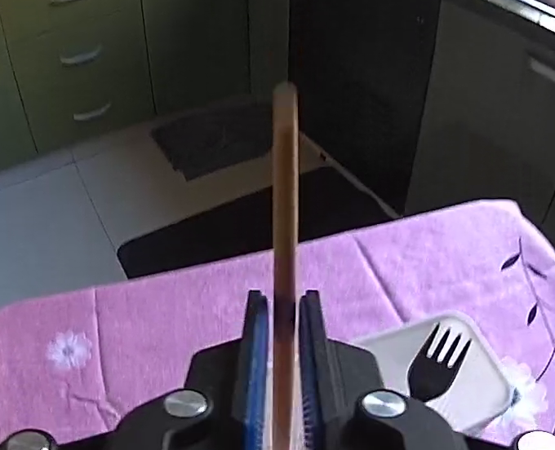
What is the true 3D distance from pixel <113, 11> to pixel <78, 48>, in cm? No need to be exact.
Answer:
Around 17 centimetres
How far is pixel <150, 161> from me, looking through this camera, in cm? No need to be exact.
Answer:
Around 180 centimetres
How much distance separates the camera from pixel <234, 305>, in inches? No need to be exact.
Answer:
Around 18 inches
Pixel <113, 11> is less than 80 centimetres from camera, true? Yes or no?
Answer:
No
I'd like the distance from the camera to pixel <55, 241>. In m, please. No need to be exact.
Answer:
Around 1.50 metres
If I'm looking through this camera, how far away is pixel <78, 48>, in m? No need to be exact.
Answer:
Around 1.50 metres
